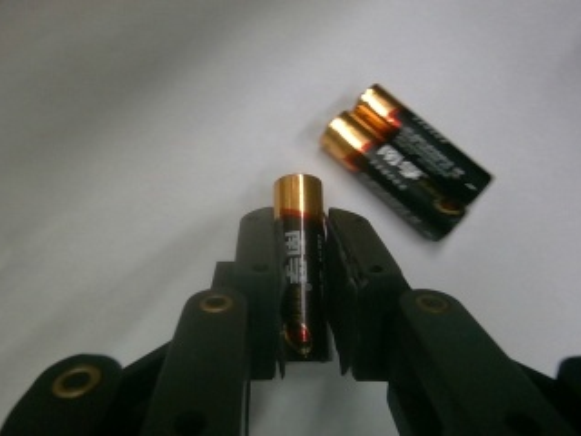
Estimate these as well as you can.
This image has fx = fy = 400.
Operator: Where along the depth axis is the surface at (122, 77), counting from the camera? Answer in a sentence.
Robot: Seen from the camera, the surface at (122, 77) lies at a depth of 13.0 cm.
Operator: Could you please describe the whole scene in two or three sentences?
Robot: A black two-fingered gripper reaches in from the bottom of the view, with a black and gold battery standing out between its fingers. Two similar batteries lie side by side on the right, beyond the gripper. Everything is set against a plain, pale surface.
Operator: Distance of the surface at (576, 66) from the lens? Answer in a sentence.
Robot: The distance from the camera to the surface at (576, 66) comes out to 18.2 cm.
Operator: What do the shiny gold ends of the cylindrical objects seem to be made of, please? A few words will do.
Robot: Shiny metal or metallic wrap
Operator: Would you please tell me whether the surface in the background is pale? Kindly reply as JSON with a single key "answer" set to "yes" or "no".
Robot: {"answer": "yes"}
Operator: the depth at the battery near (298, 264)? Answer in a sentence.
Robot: Seen from the camera, the battery near (298, 264) lies at a depth of 9.2 cm.
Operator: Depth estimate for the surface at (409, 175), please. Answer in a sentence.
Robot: From where the picture was taken, the surface at (409, 175) is about 12.2 cm away.
